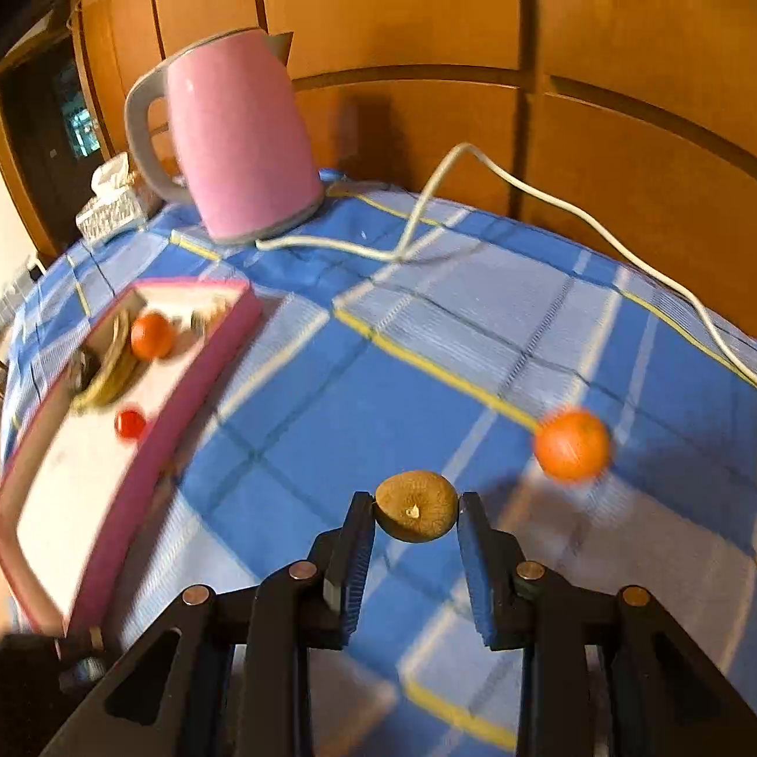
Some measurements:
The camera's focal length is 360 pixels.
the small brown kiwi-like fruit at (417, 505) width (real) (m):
0.027
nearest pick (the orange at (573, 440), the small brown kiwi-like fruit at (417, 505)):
small brown kiwi-like fruit
